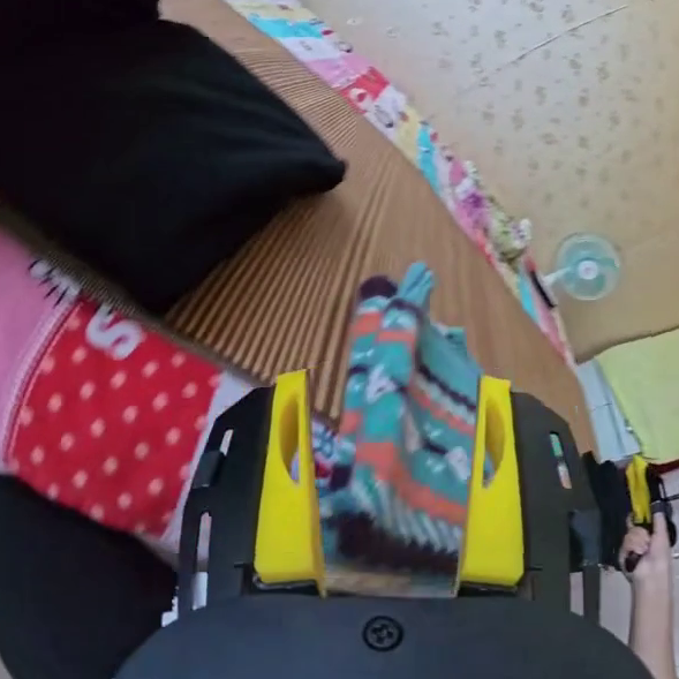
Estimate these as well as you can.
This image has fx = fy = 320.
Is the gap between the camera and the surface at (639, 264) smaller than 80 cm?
No.
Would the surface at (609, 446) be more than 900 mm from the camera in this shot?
Yes.
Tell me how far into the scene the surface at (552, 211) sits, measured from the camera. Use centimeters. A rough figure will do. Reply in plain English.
The camera sees the surface at (552, 211) at a depth of 137 cm.
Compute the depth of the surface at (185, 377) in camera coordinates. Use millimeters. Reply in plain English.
The distance between the lens and the surface at (185, 377) is 190 mm.
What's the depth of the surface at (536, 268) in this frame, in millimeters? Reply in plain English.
The surface at (536, 268) lies at roughly 1600 mm from the camera.
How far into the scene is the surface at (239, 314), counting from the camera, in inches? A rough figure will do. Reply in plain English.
From the lens, the surface at (239, 314) is about 9 in away.
